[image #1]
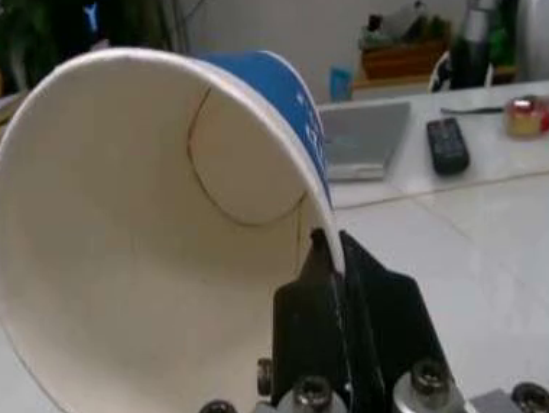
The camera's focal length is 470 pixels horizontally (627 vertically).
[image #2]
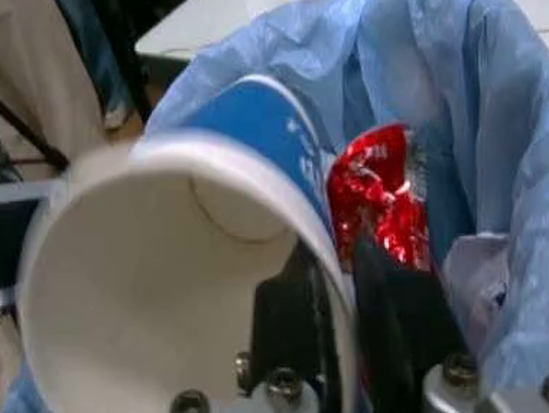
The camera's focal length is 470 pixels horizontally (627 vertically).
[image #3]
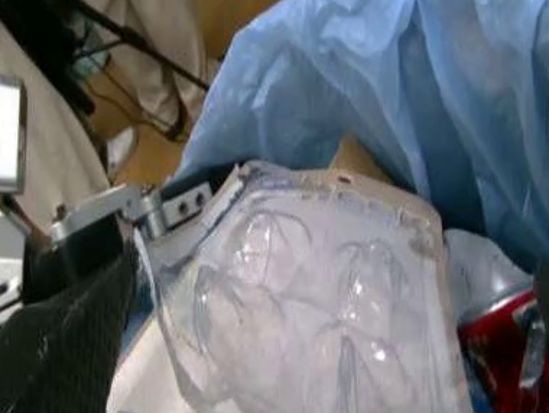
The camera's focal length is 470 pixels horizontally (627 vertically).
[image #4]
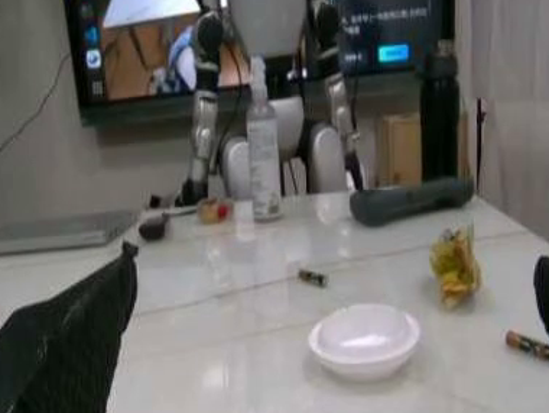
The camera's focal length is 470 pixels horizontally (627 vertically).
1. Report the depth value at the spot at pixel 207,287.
approximately 23.5 in
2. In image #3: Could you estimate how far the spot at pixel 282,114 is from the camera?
approximately 10.3 in
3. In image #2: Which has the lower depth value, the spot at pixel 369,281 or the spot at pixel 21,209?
the spot at pixel 369,281
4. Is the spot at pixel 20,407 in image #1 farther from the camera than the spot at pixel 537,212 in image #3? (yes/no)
yes
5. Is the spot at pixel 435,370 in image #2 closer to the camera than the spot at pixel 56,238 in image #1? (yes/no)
yes
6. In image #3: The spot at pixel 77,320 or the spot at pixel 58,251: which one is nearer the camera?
the spot at pixel 77,320
